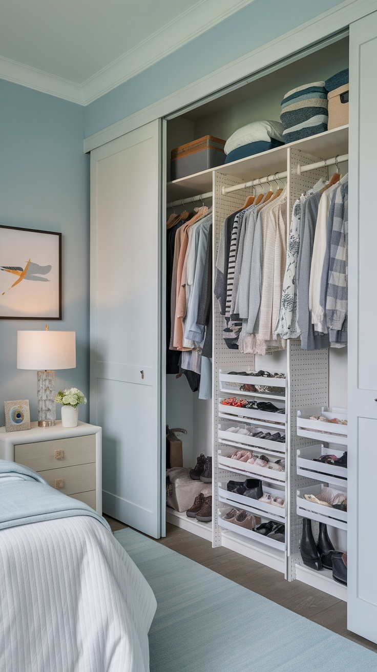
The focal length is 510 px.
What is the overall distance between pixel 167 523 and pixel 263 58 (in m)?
2.72

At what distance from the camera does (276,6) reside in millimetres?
2311

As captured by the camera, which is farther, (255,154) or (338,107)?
(255,154)

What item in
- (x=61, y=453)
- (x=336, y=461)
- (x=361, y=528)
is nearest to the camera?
(x=361, y=528)

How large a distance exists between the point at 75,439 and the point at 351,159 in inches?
83.7

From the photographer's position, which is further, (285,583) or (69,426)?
(69,426)

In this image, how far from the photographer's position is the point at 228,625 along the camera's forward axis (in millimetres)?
2137

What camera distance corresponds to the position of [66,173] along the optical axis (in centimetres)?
359

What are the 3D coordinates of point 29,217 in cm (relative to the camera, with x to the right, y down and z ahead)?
(-105, -78, 340)

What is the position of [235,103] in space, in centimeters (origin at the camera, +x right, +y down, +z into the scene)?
(31, -153, 337)

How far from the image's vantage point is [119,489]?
3377 millimetres

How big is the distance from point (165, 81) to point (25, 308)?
1.64 metres

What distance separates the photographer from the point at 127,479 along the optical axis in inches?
130

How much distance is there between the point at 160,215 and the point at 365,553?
6.84 ft

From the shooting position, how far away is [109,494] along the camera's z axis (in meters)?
3.46

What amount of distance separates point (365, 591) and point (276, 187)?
2160 millimetres

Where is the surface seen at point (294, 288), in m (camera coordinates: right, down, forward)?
(0.49, -0.22, 2.37)

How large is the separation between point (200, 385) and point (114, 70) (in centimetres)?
209

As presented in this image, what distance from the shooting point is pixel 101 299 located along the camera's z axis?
3539 mm

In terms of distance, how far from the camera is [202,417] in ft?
12.0

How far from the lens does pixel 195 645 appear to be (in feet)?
6.58

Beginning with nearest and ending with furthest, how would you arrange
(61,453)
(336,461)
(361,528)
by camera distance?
(361,528), (336,461), (61,453)

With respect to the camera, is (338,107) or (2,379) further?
(2,379)
